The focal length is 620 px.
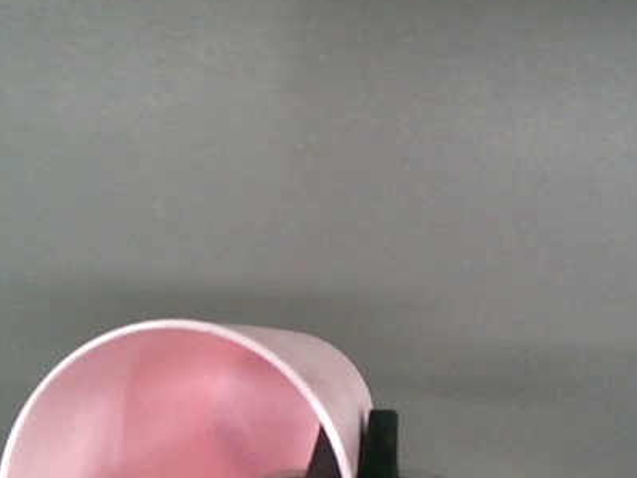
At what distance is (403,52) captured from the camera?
1.005 feet

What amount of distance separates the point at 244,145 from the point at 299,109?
0.033m

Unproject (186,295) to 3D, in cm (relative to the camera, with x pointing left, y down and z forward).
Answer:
(6.8, 3.0, 33.6)

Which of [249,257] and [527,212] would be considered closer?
[527,212]

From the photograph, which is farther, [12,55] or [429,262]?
[12,55]

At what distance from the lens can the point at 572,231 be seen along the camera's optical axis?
0.301 metres

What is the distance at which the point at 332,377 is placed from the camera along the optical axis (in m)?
0.163

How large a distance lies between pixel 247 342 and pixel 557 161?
0.689 feet

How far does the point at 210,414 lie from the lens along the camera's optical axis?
216 millimetres

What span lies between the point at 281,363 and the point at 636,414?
243 millimetres

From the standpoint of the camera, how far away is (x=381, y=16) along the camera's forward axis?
1.006 ft

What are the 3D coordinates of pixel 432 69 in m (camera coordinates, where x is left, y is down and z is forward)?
(-0.057, -0.084, 0.305)

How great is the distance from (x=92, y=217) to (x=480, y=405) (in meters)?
0.226

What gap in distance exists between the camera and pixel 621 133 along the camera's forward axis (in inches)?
11.52

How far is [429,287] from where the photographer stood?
0.315 metres

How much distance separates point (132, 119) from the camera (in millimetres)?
332

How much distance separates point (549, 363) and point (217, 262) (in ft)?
0.590

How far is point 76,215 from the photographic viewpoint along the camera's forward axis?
34.1 centimetres

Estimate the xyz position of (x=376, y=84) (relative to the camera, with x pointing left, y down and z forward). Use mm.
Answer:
(-29, -78, 310)

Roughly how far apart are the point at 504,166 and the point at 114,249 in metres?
0.207

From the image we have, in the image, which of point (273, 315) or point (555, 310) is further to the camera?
point (273, 315)
